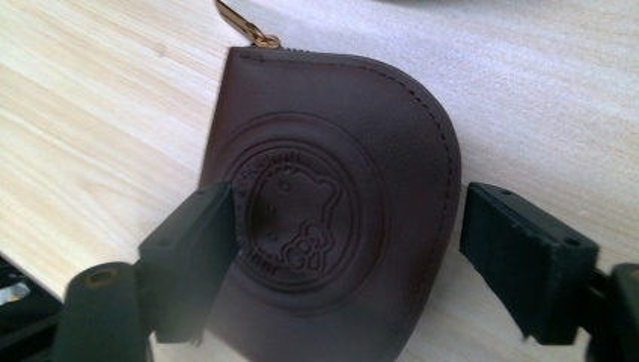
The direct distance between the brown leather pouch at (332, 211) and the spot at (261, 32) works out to 3.0 in.
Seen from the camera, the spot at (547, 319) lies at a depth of 2.6 in.
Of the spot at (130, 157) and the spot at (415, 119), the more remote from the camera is the spot at (130, 157).
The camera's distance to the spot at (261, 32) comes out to 5.0 in.
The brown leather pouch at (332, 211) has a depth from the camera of 3.9 in.
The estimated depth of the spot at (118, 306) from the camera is 2.2 in.
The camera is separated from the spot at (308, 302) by 4.1 in.
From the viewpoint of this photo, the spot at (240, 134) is 4.2 in away.
